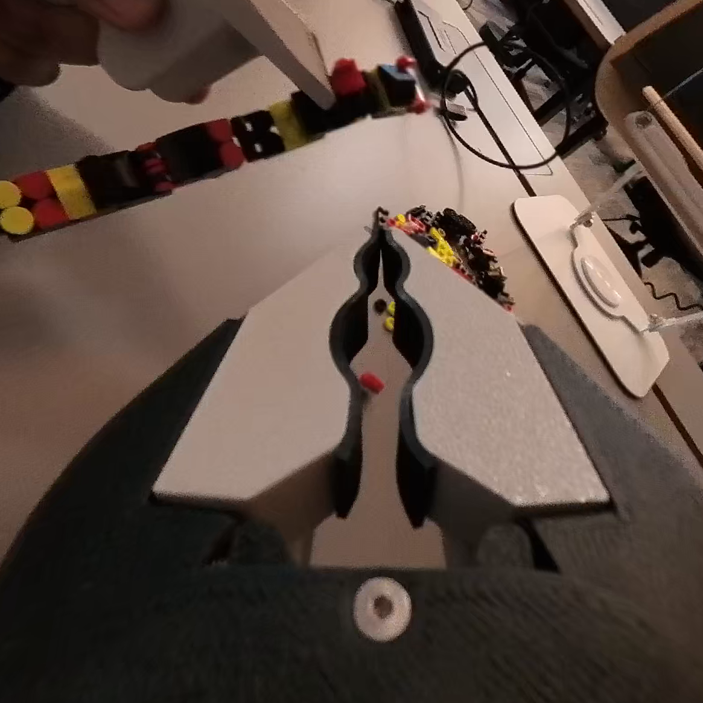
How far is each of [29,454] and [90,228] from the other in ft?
0.305

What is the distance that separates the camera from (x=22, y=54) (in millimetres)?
167

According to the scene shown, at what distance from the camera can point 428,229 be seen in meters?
0.355

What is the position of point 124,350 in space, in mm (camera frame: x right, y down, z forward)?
(-88, -3, 199)

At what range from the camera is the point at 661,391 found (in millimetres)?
490

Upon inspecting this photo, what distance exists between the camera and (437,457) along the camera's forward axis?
0.072 m

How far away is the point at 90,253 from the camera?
20.5cm

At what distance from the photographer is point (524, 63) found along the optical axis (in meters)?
2.320

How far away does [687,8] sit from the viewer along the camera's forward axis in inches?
13.09

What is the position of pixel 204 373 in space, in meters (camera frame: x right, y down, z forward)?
(-0.025, 0.003, 0.087)

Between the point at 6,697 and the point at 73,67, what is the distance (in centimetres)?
27.1

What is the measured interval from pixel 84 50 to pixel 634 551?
0.723 ft

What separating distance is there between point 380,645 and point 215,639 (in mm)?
16

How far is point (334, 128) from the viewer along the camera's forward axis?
6.42 inches

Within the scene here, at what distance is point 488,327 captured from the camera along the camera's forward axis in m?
0.093

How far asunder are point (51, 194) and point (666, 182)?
15.95 inches

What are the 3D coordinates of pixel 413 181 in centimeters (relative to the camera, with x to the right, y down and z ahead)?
(5.1, -14.1, 37.7)
